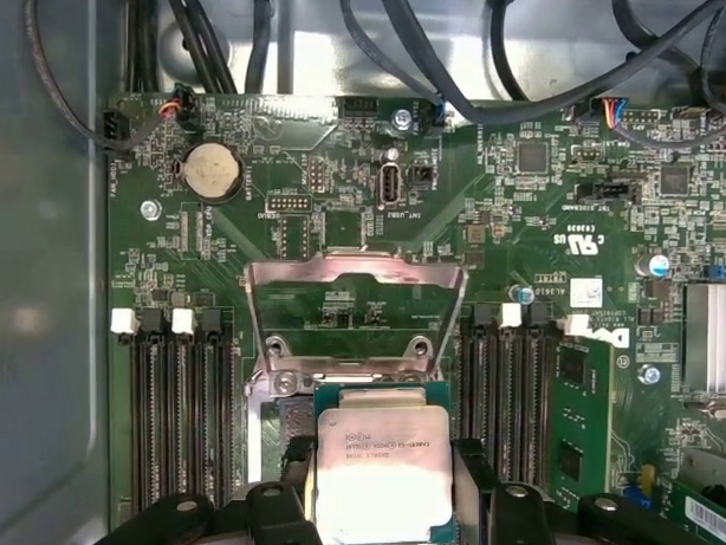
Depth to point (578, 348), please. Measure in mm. 165 mm
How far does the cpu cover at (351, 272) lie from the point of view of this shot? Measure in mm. 180 mm
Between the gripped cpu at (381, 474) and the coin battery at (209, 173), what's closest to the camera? The gripped cpu
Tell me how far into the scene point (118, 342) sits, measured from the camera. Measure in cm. 16.2 cm
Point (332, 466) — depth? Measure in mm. 147 mm
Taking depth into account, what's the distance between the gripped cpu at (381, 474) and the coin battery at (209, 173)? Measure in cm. 12.0 cm
